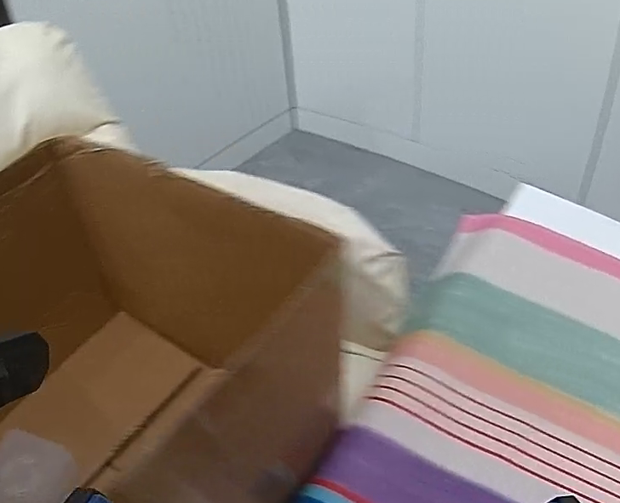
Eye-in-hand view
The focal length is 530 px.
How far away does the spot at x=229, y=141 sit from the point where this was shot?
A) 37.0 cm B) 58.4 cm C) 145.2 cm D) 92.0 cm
C) 145.2 cm
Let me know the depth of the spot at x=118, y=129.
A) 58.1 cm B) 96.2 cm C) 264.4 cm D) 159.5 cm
A) 58.1 cm
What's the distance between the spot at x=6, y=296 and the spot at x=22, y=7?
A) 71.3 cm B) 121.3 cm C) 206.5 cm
A) 71.3 cm
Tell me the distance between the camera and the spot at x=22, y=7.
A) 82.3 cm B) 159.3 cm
A) 82.3 cm
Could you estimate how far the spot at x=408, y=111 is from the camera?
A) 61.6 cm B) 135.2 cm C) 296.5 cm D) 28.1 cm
B) 135.2 cm
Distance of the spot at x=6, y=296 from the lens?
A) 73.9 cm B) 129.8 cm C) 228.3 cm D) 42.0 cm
D) 42.0 cm
